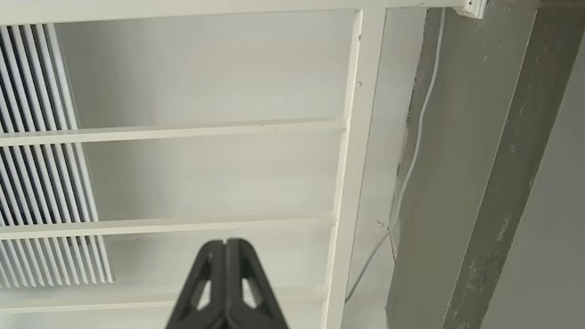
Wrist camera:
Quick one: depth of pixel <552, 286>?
69.2 cm.

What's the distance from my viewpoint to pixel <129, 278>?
111.7 cm.

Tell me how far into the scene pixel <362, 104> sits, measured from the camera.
77.4 cm.

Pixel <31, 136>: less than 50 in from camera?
Yes.

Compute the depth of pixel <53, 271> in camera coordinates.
95.3 cm.

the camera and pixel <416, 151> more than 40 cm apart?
Yes.

